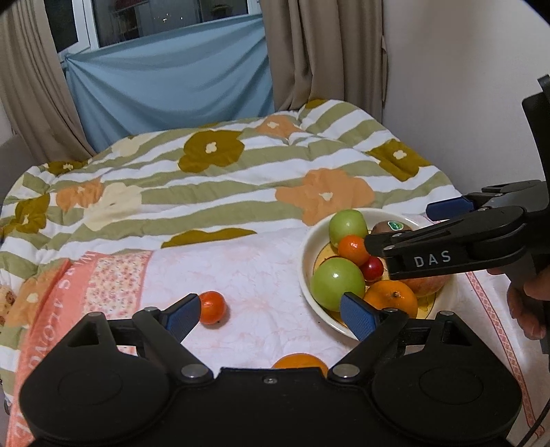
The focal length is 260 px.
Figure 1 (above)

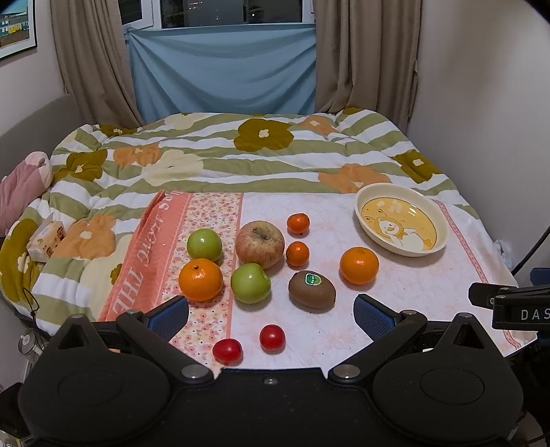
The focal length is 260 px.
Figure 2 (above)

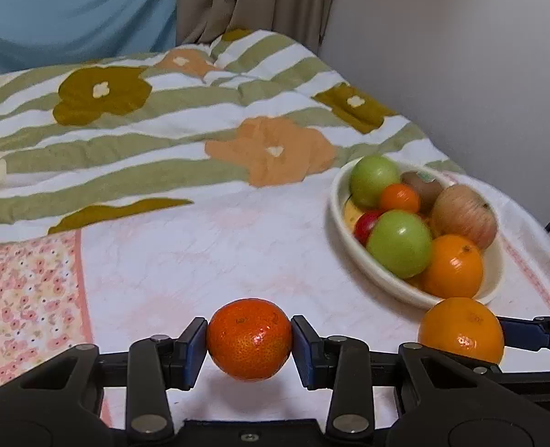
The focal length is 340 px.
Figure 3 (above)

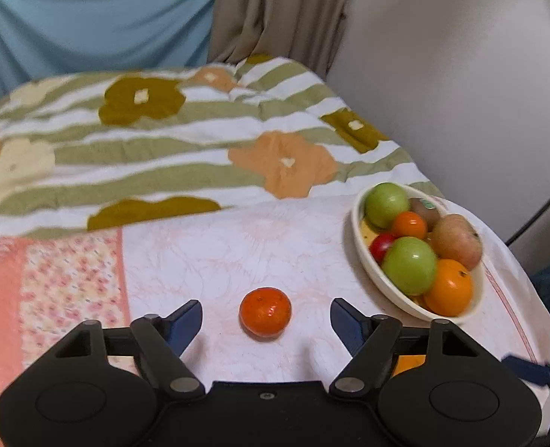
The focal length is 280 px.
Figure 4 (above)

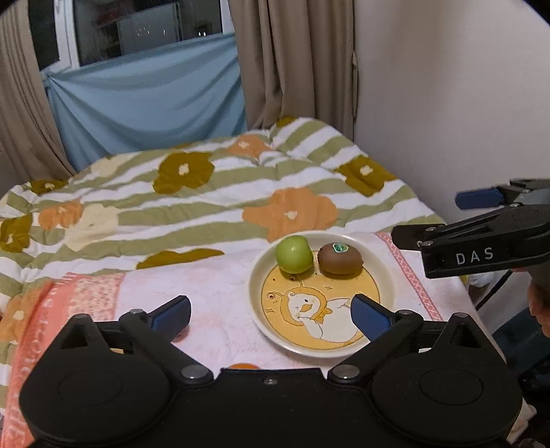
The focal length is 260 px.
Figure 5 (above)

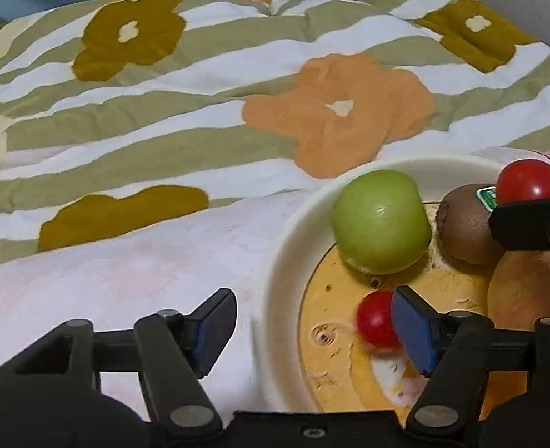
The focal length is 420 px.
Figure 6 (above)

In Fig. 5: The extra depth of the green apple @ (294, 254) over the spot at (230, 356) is 6 cm.
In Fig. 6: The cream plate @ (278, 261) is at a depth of 21 cm.
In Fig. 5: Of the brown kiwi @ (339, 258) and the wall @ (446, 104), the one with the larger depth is the wall.
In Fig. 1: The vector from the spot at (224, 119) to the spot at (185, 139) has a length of 50 cm.
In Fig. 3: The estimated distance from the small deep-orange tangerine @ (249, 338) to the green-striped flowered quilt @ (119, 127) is 70 cm.
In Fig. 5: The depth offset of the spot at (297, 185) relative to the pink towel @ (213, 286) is 48 cm.
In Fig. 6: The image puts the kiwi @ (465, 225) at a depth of 20 cm.
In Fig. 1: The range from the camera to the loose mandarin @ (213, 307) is 26 cm.
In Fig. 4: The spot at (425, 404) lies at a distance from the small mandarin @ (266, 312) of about 15 cm.
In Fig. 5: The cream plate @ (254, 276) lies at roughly 34 cm from the camera.
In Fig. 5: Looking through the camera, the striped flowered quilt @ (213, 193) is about 84 cm away.
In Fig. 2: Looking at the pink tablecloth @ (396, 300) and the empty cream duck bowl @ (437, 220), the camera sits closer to the pink tablecloth.
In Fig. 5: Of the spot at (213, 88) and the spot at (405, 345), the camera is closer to the spot at (405, 345).
